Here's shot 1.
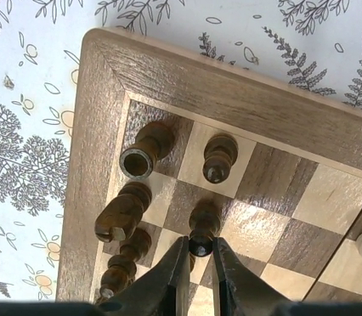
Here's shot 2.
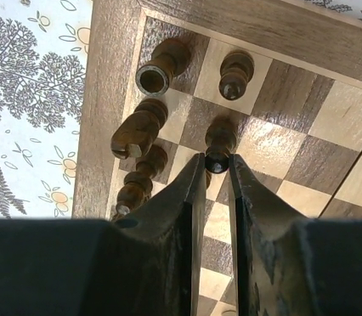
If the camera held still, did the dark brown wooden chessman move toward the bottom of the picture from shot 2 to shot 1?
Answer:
yes
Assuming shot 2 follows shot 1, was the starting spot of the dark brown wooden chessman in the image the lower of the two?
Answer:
yes
